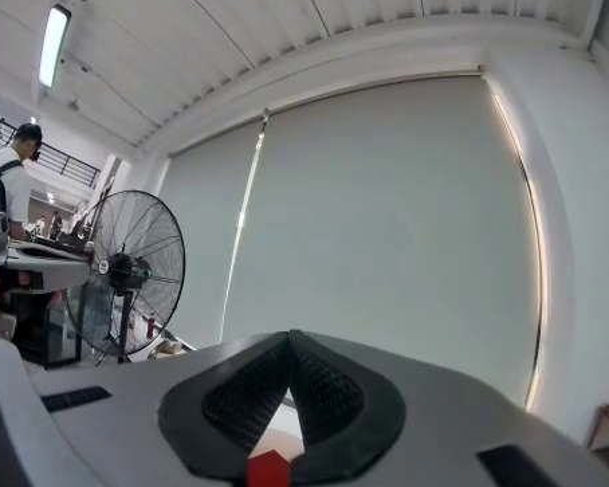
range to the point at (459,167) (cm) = 89.8
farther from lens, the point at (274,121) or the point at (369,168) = point at (274,121)
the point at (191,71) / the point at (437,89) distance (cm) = 220.1
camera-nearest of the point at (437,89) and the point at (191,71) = point at (437,89)
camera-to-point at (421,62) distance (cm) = 101.3
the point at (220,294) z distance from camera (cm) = 136.7
